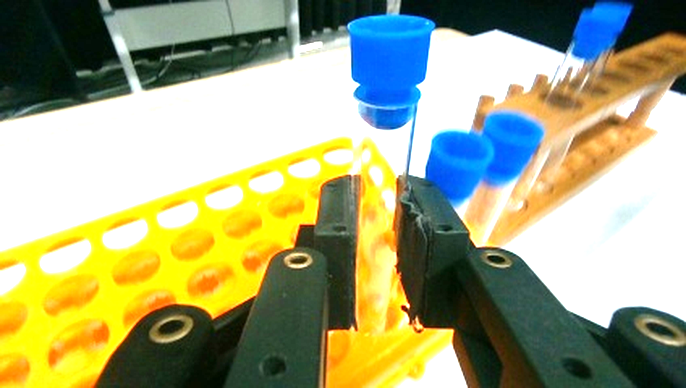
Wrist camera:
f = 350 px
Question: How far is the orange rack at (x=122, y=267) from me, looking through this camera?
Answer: Roughly 142 mm

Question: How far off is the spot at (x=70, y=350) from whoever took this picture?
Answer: Roughly 117 mm

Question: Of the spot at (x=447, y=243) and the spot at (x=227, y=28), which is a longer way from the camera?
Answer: The spot at (x=227, y=28)

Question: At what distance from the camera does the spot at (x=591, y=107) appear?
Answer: Roughly 179 mm

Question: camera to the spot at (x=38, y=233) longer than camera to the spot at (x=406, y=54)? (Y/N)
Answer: Y

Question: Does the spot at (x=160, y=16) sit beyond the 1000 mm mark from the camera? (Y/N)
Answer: Y

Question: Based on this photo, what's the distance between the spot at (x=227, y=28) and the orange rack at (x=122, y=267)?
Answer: Roughly 1661 mm

